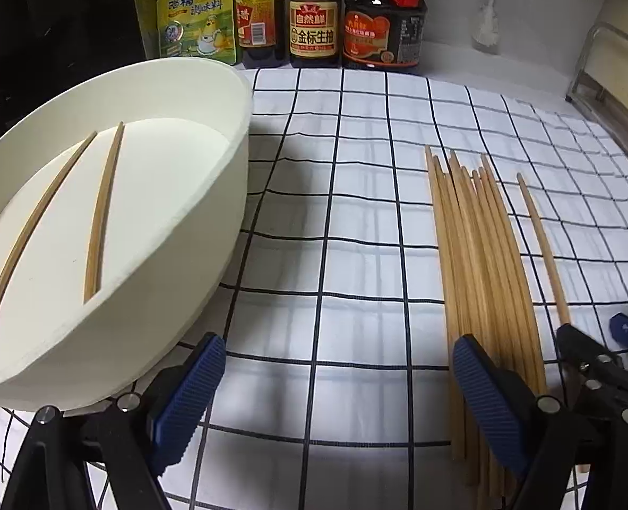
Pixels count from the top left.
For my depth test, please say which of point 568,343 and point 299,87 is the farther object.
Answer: point 299,87
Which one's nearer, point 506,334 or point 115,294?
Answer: point 115,294
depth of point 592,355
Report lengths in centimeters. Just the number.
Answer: 11.1
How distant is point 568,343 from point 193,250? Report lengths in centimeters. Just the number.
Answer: 19.1
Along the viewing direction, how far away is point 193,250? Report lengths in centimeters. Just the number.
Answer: 11.8
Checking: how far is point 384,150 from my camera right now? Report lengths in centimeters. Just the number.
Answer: 25.4
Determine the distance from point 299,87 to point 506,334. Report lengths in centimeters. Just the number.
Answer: 29.5
